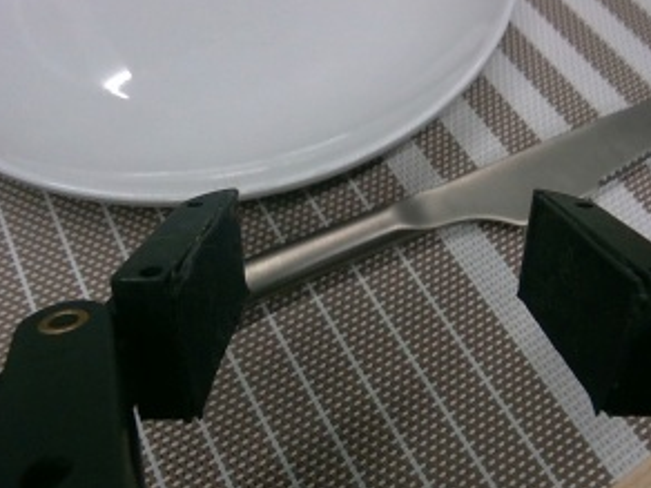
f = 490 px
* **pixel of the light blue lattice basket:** Light blue lattice basket not visible
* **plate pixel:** (197, 76)
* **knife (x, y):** (509, 188)
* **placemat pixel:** (420, 402)
